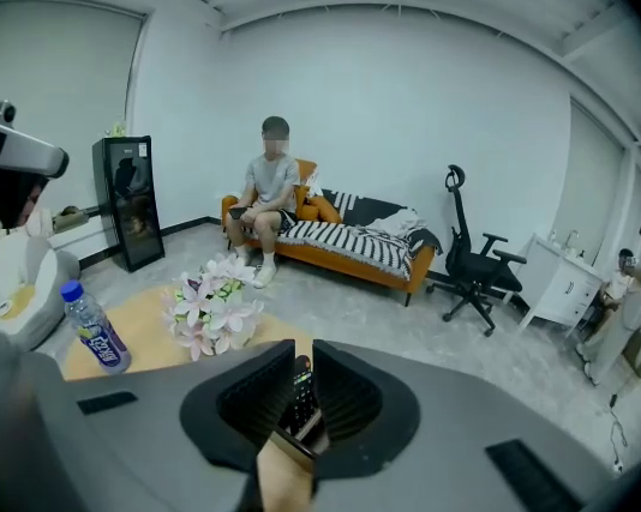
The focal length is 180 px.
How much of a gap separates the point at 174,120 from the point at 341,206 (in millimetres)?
2021

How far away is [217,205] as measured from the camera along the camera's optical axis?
2151mm

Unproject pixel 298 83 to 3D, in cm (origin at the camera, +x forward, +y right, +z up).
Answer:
(138.7, -17.3, 173.5)

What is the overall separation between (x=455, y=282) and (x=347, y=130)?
1800 mm

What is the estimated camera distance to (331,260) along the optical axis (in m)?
1.283

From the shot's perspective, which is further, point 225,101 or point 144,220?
point 225,101

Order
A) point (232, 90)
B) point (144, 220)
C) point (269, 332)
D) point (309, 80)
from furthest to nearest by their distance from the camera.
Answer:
point (232, 90) → point (309, 80) → point (144, 220) → point (269, 332)

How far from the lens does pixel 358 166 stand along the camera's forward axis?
1.594 meters

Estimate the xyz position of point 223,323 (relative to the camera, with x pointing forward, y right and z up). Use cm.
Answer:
(25.6, -15.1, -10.9)

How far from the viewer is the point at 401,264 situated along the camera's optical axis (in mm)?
1156

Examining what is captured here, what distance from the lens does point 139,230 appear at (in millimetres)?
1019

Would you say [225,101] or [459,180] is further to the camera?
[225,101]

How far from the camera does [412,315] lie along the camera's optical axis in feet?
4.078

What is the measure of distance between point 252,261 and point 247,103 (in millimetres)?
1799

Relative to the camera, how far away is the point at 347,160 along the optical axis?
160.1 centimetres

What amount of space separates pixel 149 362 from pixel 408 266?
51.38 inches

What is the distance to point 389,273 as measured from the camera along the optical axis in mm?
1186
